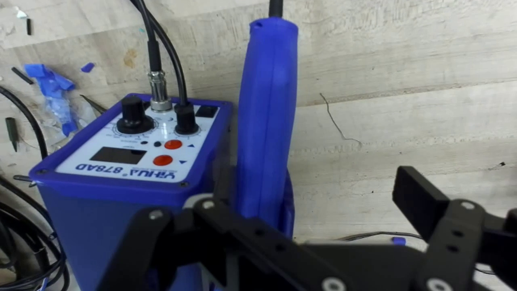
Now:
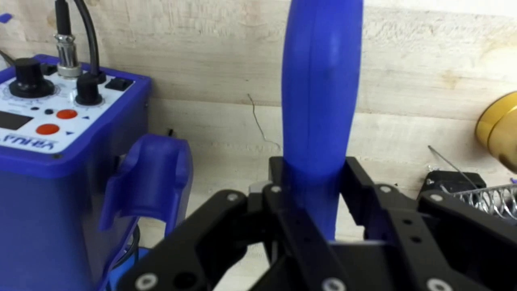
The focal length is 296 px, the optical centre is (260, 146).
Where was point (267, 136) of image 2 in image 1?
[345, 134]
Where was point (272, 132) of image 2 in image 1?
[351, 129]
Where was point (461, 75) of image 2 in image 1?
out of view
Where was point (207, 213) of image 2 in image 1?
on the gripper
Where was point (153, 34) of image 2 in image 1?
[221, 53]
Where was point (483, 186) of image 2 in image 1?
out of view
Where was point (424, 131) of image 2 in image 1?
out of view
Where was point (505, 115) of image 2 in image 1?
out of view
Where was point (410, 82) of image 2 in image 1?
[504, 43]
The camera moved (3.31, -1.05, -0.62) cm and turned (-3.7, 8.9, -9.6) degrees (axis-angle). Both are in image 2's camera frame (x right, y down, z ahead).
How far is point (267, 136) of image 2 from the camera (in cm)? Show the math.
Match in image 1: (345, 134)
Lens distortion: small
With the camera's turn undone = (345, 134) rotated by (3.7, -8.9, 9.6) degrees = (300, 126)
Shift in x = 300 - 267 = 33 px
Pixels from centre = 300 - 260 = 40 px
Depth = (focal length · move right - pixels from centre · move ahead) / shift = (296 · 3.31 - 40 · (-0.62)) / 33 = (979.76 - (-24.8)) / 33 = 1004.56 / 33 = 30.4 cm
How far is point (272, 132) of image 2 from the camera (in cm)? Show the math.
Match in image 1: (351, 129)
Lens distortion: small
With the camera's turn undone = (351, 129) rotated by (3.7, -8.9, 9.6) degrees = (306, 122)
Shift in x = 306 - 272 = 34 px
Pixels from centre = 306 - 260 = 46 px
Depth = (focal length · move right - pixels from centre · move ahead) / shift = (296 · 3.31 - 46 · (-0.62)) / 34 = (979.76 - (-28.52)) / 34 = 1008.28 / 34 = 29.7 cm
